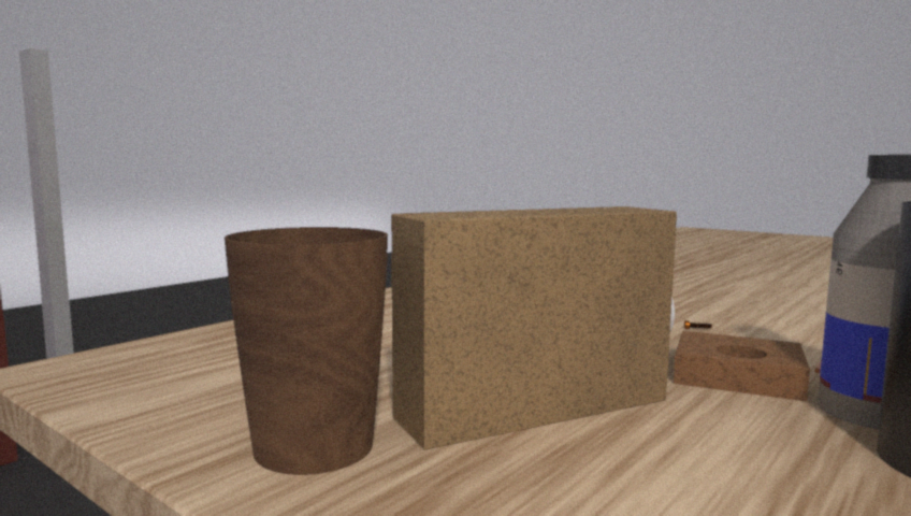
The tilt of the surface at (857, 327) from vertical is 0 degrees.
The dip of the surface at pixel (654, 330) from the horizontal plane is 90 degrees.
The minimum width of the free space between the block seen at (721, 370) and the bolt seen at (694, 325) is 8.7 cm.
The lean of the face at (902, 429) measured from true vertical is 0 degrees.
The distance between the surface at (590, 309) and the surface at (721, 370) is 11.8 cm.
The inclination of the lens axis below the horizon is 9 degrees.
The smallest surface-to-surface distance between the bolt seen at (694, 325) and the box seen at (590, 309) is 15.8 cm.
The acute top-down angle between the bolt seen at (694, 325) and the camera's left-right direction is 9 degrees.
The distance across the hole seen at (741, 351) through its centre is 3.1 cm.
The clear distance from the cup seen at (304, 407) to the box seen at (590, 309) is 1.0 cm.
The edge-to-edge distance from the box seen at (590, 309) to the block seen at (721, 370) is 2.7 cm.
